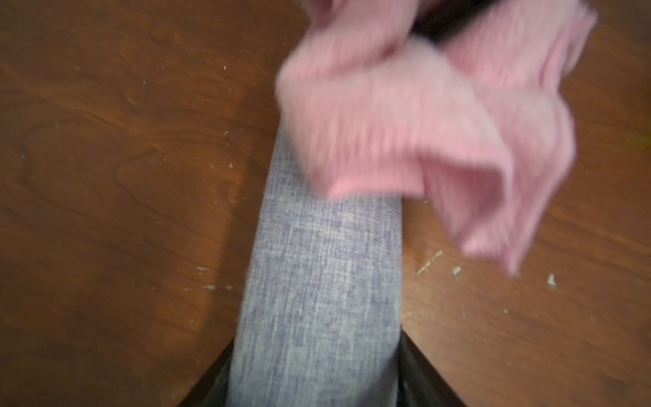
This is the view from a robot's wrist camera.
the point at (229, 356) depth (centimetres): 7.9
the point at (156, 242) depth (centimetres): 10.6
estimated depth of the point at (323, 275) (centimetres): 7.1
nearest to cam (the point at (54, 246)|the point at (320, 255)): point at (320, 255)
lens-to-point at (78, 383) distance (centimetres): 9.1
